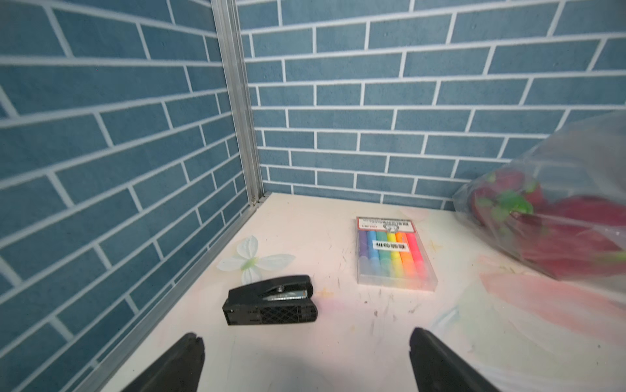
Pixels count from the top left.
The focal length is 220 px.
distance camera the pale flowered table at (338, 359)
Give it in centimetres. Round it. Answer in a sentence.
It's 22 cm away.
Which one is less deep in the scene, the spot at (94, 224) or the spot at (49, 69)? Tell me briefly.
The spot at (49, 69).
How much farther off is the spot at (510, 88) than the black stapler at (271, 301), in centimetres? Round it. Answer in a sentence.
The spot at (510, 88) is farther by 10 cm.
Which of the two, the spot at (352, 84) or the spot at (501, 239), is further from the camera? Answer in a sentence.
The spot at (352, 84), it's more distant.
